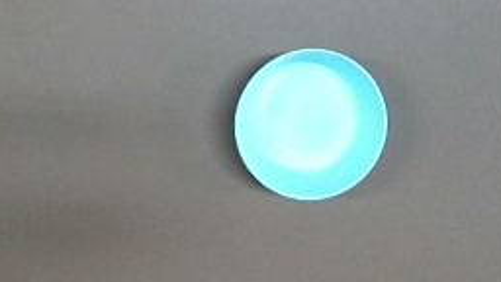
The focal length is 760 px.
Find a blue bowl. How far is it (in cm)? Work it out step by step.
Position in the image: (312, 114)
Edge pixels: (235, 125), (386, 125)
Size in the image = 386 - 235 = 151 px
Real size ≈ 12.3 cm
Distance from the camera = focal length × real size / size in the image = 760 × 12.3 / 151 = 61.9 cm
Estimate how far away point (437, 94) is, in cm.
63.4
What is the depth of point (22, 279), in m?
0.66
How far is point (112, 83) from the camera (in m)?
0.63
